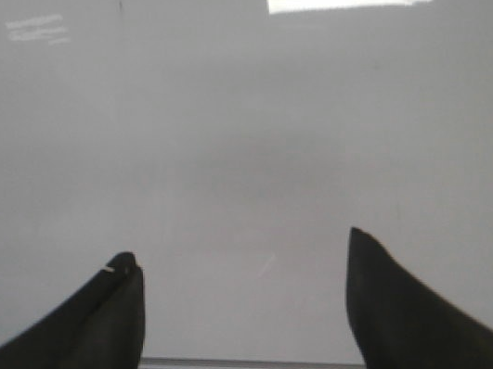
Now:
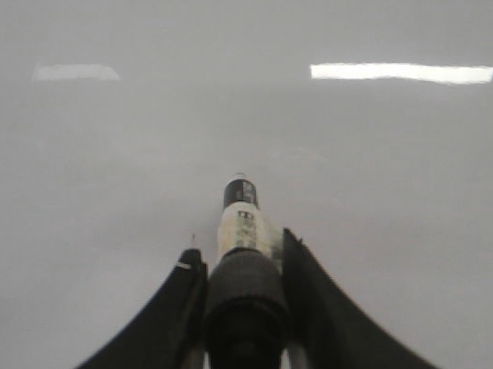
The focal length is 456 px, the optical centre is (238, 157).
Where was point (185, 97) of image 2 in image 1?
out of view
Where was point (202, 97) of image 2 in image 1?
out of view
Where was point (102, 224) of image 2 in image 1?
[52, 1]
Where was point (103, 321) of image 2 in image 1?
[65, 81]
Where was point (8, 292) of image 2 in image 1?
out of view
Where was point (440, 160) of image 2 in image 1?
out of view
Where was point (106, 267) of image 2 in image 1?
[60, 36]
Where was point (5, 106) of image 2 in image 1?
out of view
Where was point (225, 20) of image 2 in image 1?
out of view
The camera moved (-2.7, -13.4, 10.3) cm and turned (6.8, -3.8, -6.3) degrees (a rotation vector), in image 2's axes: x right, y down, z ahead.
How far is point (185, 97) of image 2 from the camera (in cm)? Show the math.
Same point in image 1: out of view, so can't triangulate
Estimated depth ≈ 26.0 cm
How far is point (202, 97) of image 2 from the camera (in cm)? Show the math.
Same point in image 1: out of view, so can't triangulate
Estimated depth ≈ 25.8 cm
